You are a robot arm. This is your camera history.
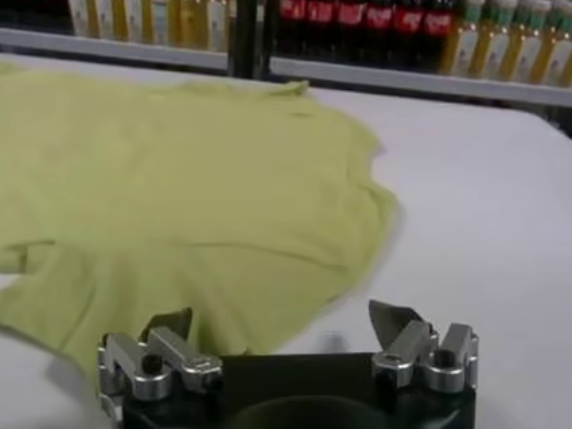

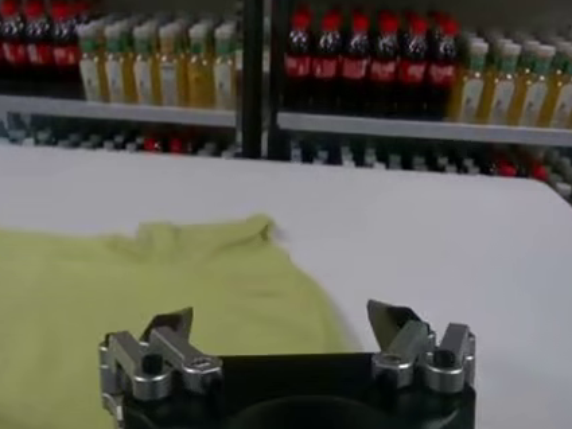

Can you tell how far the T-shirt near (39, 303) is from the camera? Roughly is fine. around 39 cm
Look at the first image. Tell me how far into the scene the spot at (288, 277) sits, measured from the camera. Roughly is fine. around 29 cm
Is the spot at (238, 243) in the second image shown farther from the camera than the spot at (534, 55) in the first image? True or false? false
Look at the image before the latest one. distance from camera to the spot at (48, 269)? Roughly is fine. around 27 cm
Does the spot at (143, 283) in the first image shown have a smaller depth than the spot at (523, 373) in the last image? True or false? true
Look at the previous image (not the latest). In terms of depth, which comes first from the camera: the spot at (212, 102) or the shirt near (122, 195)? the shirt near (122, 195)
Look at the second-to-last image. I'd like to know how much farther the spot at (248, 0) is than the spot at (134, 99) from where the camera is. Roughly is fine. around 45 cm
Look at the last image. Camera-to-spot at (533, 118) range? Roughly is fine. around 112 cm
